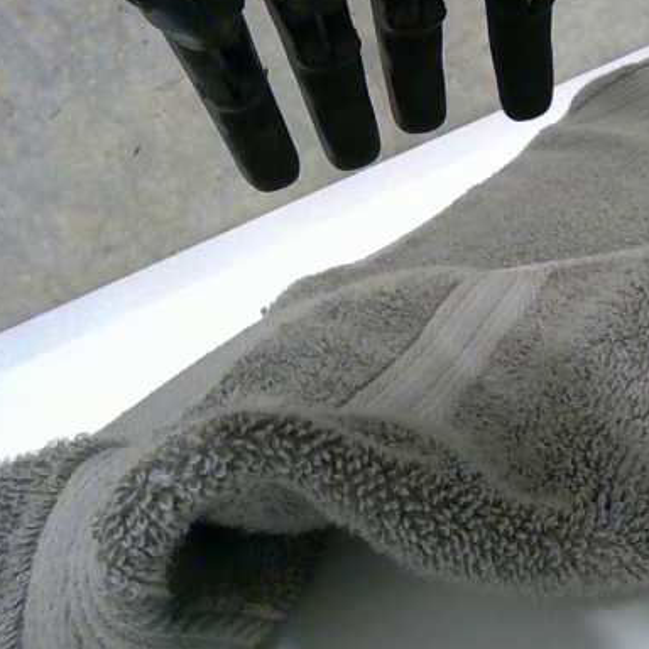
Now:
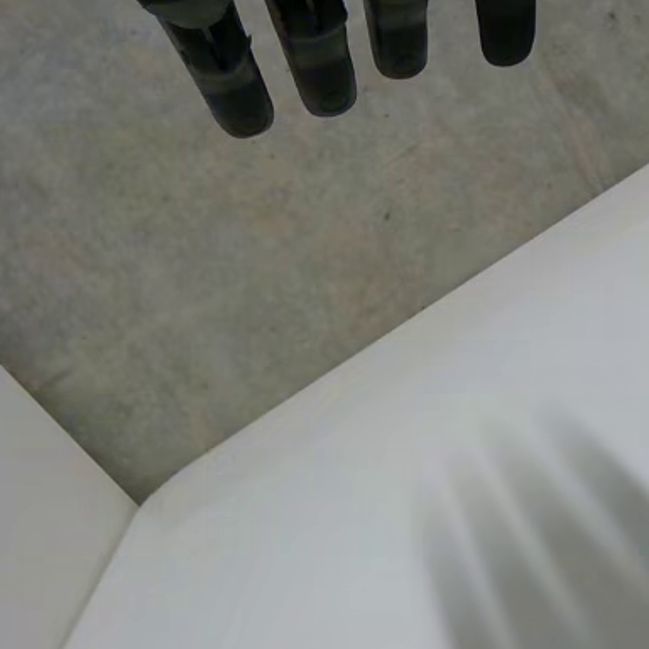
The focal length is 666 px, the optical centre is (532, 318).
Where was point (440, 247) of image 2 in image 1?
[196, 192]
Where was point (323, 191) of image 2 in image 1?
[58, 112]
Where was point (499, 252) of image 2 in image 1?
[264, 207]
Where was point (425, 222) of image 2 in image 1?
[181, 163]
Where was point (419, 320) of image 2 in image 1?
[164, 266]
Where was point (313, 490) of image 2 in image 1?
out of view
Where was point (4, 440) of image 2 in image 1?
out of view
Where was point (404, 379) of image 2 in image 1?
[117, 322]
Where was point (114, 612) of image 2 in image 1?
out of view
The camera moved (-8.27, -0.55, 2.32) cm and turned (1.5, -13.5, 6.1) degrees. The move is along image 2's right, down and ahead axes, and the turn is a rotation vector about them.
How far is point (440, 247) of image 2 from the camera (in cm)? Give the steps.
Match in image 1: (196, 192)
Lens distortion: small
Without the rotation = (196, 192) rotated by (-1.5, 13.5, -6.1) degrees = (366, 245)
Disparity in x = 366 − 440 = -74 px
Pixels from centre = 366 − 532 = -166 px
Depth = (focal length × move right − pixels from centre × move ahead) ÷ disparity = (666 × (-8.27) − (-166) × 2.32) ÷ (-74) = (-5507.82 − (-385.12)) ÷ (-74) = -5122.7 ÷ (-74) = 69.2 cm
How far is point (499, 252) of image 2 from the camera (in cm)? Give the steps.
Match in image 1: (264, 207)
Lens distortion: small
Without the rotation = (264, 207) rotated by (-1.5, 13.5, -6.1) degrees = (425, 250)
Disparity in x = 425 − 499 = -74 px
Pixels from centre = 425 − 532 = -107 px
Depth = (focal length × move right − pixels from centre × move ahead) ÷ disparity = (666 × (-8.27) − (-107) × 2.32) ÷ (-74) = (-5507.82 − (-248.24)) ÷ (-74) = -5259.58 ÷ (-74) = 71.1 cm
